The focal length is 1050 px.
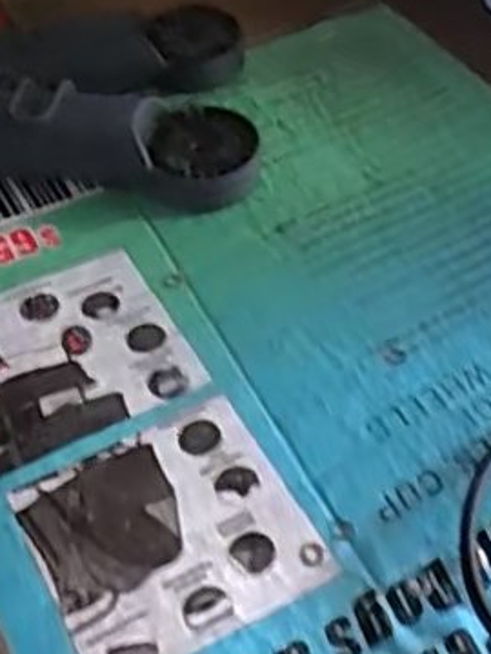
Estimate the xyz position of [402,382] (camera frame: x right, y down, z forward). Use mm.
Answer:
(73, 25, 498)

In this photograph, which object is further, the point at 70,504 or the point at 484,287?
the point at 484,287

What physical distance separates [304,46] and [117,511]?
0.349 meters

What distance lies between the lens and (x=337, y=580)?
442 millimetres

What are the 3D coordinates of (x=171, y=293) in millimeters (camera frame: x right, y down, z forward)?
(-37, -18, 535)

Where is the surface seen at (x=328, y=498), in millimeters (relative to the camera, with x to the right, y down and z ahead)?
(35, 71, 464)

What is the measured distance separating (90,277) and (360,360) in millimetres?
145

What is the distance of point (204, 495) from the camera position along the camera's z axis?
1.524 feet

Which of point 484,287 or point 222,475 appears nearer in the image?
point 222,475

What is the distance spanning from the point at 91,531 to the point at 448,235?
243 millimetres

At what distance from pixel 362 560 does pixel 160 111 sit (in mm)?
276

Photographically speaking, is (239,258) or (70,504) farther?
(239,258)

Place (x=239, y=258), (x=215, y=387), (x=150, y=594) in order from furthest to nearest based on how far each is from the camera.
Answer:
1. (x=239, y=258)
2. (x=215, y=387)
3. (x=150, y=594)

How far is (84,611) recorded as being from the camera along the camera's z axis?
431 mm

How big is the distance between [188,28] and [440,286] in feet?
0.824

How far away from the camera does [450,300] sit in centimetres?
53.1

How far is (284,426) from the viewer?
48.7 centimetres

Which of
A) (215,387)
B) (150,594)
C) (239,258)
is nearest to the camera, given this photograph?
(150,594)

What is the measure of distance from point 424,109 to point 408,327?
0.559 feet

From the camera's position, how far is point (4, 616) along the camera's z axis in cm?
43.2

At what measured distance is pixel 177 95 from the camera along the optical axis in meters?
0.631

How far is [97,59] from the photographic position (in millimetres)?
635

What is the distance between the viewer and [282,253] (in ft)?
1.817
